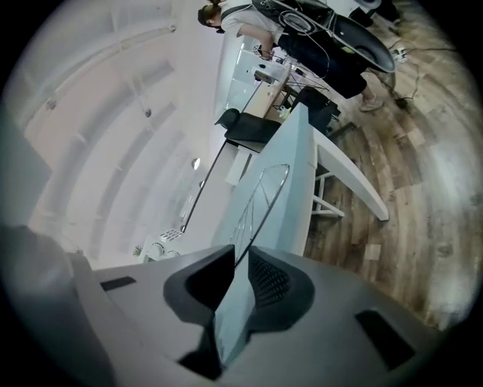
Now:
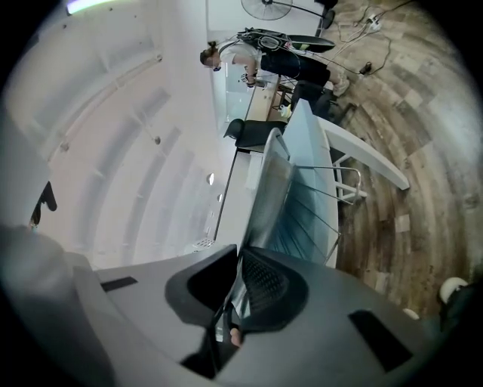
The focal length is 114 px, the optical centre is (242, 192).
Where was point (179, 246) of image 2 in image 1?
[152, 227]
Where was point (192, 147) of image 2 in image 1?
[184, 127]
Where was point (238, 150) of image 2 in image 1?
[227, 141]
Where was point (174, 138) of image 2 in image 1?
[167, 114]
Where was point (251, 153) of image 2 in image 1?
[239, 147]
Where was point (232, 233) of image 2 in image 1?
[203, 226]
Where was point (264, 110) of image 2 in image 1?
[264, 107]
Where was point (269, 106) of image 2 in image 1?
[270, 104]
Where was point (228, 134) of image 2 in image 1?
[220, 122]
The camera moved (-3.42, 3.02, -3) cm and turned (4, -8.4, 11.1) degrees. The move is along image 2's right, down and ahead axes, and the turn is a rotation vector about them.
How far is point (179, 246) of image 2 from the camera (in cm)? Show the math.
In image 1: (152, 227)
Lens distortion: too large to triangulate
Depth by eye ≈ 425.3 cm
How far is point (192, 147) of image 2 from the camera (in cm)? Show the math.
In image 1: (184, 127)
Lens distortion: too large to triangulate
Depth by eye ≈ 413.0 cm
